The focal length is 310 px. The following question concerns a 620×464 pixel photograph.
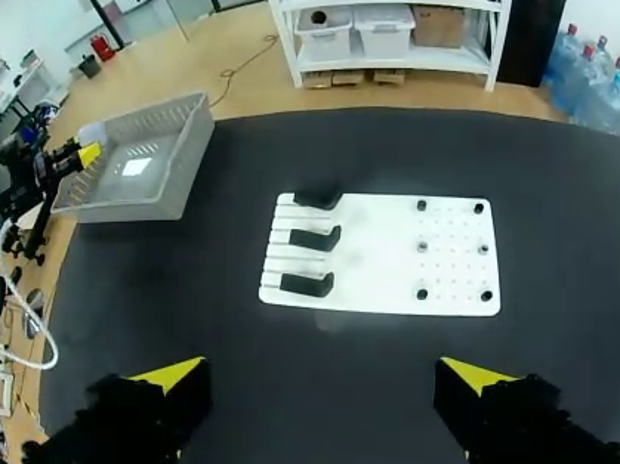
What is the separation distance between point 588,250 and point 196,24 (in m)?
3.797

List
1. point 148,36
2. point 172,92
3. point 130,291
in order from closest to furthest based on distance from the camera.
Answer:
point 130,291 < point 172,92 < point 148,36

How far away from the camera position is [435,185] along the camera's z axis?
40.7cm

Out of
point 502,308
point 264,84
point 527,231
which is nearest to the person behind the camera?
point 502,308

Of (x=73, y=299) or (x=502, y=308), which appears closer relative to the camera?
(x=502, y=308)

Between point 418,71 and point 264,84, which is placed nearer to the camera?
point 418,71

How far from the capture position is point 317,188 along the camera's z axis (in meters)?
0.446

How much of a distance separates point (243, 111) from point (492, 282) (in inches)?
69.03

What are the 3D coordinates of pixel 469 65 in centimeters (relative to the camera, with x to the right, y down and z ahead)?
(85.4, -94.5, 139.0)

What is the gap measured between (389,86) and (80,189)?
1.607 m

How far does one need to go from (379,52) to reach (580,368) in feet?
5.493

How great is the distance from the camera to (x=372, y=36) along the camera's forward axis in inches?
54.05

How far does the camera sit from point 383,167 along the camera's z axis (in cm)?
43.9

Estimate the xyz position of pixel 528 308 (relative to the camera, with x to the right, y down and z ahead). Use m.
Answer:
(0.265, 0.089, 0.305)

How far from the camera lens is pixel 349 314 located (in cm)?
35.6

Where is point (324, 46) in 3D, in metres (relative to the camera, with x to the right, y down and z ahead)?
(0.061, -1.012, 1.486)

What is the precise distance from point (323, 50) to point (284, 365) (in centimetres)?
165.7

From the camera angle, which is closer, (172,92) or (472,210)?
(472,210)

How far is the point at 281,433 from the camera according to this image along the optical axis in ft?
1.005

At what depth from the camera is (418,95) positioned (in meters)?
1.545

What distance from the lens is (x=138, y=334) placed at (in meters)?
0.400

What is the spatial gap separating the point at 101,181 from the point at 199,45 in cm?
254.6

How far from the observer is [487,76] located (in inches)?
55.80
